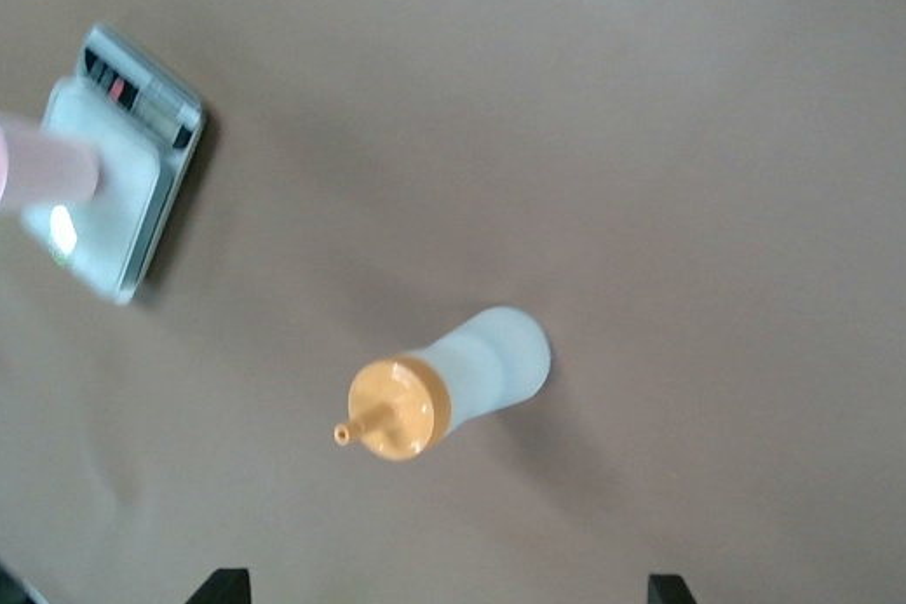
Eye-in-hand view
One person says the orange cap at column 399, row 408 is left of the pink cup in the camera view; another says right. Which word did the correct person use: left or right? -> right
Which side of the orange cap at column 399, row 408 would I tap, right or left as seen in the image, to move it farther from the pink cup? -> left
